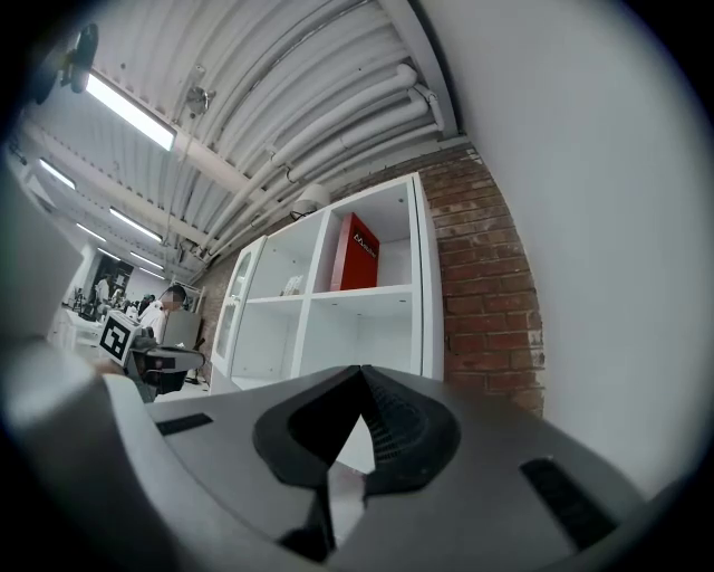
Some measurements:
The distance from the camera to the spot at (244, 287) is 64.0 centimeters.
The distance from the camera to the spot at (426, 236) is 31.4 centimeters.
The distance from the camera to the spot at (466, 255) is 54.1 centimeters.
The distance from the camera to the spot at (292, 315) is 75.5 centimeters.
